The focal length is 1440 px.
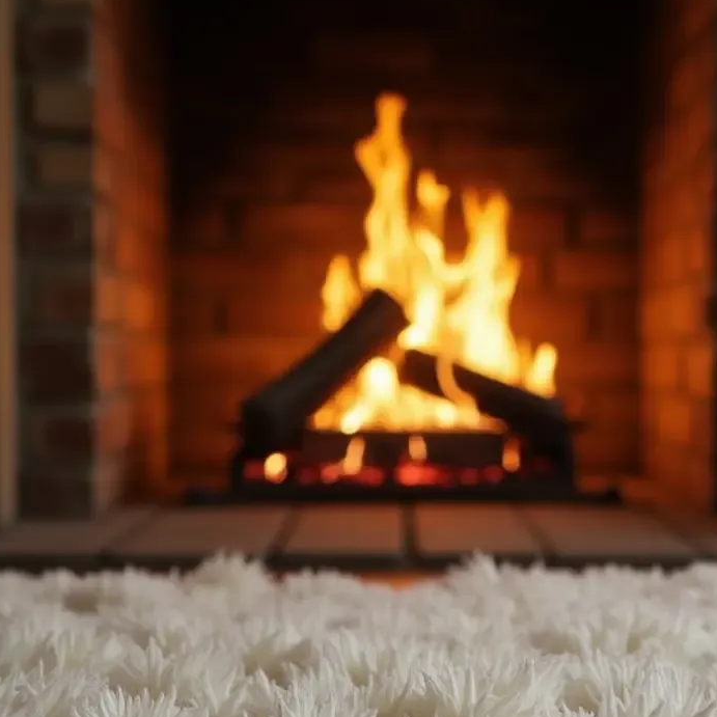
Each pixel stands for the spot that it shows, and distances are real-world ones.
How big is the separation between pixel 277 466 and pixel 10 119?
0.92 m

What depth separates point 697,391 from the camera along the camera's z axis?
9.76 ft

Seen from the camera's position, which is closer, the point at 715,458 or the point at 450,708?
the point at 450,708

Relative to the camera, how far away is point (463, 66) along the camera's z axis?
11.9 ft

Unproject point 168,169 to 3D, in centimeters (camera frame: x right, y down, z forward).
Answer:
(-48, -47, 364)

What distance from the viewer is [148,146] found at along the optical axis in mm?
3425

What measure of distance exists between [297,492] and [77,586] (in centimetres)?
117

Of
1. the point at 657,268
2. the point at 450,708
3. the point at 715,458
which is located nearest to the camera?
the point at 450,708

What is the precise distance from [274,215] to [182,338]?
389 millimetres

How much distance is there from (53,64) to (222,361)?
1.02 metres

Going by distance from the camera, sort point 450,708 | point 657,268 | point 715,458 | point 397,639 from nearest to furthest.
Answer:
point 450,708
point 397,639
point 715,458
point 657,268

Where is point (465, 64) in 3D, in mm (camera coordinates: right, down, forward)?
(270, -741, 3631)

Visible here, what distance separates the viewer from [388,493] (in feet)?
9.83

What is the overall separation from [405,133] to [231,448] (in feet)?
2.99

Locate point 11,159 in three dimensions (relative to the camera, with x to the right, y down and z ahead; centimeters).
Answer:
(-67, -39, 284)

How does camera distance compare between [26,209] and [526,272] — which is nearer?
[26,209]

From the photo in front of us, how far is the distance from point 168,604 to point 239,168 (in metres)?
2.05

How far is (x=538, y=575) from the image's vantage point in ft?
6.33

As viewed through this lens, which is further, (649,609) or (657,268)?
(657,268)

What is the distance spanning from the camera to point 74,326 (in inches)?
112

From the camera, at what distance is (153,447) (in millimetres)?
3468

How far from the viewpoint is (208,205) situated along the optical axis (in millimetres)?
3646

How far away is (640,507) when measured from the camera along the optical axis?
294cm
